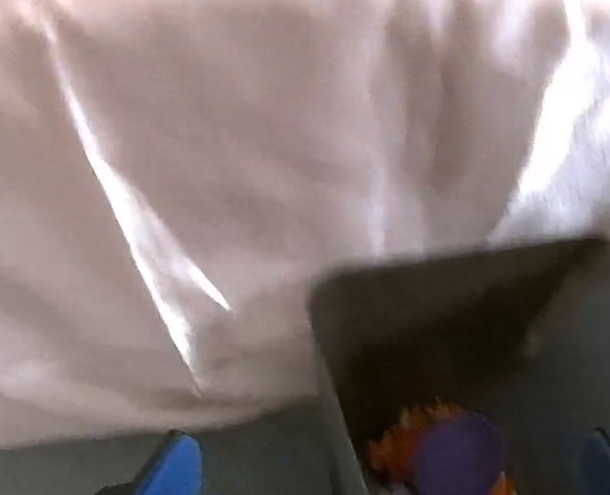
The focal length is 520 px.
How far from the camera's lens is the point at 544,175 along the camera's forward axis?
201 millimetres

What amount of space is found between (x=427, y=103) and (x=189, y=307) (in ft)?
0.45

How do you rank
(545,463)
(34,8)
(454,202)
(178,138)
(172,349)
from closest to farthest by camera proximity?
(34,8), (178,138), (454,202), (172,349), (545,463)

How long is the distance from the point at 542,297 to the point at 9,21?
1.015 ft

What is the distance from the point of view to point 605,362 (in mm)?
270

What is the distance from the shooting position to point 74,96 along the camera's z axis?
14.7 centimetres

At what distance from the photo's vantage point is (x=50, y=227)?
0.606ft

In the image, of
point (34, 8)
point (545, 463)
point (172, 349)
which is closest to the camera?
point (34, 8)

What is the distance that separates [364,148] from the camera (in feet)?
0.59

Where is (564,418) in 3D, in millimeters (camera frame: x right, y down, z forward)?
(178, 118, 312)

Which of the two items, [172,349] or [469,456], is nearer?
[172,349]

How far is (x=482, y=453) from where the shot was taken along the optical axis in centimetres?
35.7

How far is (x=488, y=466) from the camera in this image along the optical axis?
0.35 m

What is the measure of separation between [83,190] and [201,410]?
172 millimetres

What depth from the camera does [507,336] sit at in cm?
33.0

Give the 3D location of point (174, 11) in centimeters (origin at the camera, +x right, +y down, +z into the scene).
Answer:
(-3.9, -6.7, 13.4)

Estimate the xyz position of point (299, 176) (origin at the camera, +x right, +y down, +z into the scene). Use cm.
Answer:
(-0.2, -2.6, 18.8)

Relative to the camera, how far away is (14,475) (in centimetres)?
38.6

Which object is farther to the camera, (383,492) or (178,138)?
(383,492)

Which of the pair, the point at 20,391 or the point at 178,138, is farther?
the point at 20,391

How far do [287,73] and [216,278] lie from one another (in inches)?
4.10

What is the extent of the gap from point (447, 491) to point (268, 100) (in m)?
0.32
